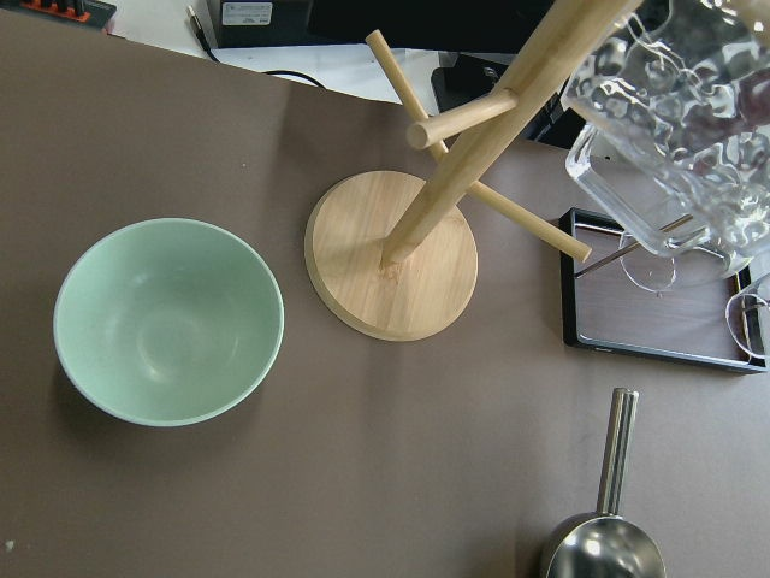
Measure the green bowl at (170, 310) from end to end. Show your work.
Actual size ~ 13.2 cm
Edges: (169, 218), (169, 425)
Apparent size = 425 - 218 = 207 px
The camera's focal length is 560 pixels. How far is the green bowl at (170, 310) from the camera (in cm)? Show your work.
Distance = focal length * actual size / apparent size = 560 * 13.2 / 207 = 35.7 cm
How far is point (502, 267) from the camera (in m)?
0.497
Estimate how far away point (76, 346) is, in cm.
33.4
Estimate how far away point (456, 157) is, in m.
0.318
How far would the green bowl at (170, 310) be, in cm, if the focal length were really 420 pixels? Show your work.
Distance = focal length * actual size / apparent size = 420 * 13.2 / 207 = 26.8 cm
